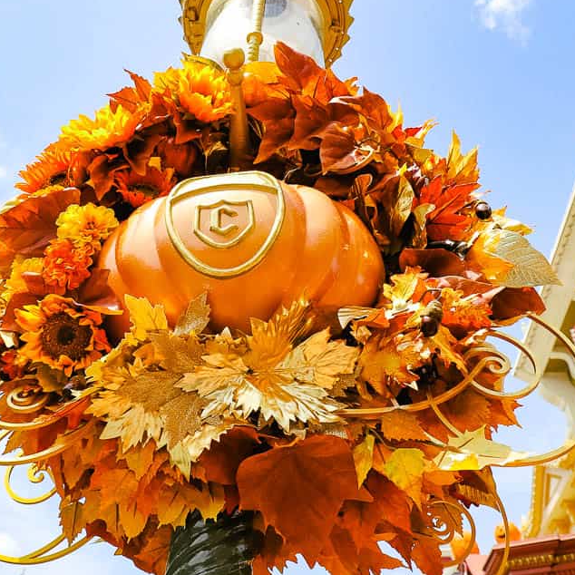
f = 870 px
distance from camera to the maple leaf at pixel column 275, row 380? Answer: Close to 3.7 ft.
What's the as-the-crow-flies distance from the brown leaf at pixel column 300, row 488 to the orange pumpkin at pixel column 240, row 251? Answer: Best guess: 1.1 ft.
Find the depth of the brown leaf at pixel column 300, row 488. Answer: Somewhere near 3.7 ft.
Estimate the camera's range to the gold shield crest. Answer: That's 4.0 ft.
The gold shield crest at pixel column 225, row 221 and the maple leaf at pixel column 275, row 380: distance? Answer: I'd say 0.8 ft.
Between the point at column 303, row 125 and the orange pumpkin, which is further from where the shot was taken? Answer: The point at column 303, row 125 is more distant.
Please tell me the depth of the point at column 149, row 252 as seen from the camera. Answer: I'd estimate 4.1 ft.
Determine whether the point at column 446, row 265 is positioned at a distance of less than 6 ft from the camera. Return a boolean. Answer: true
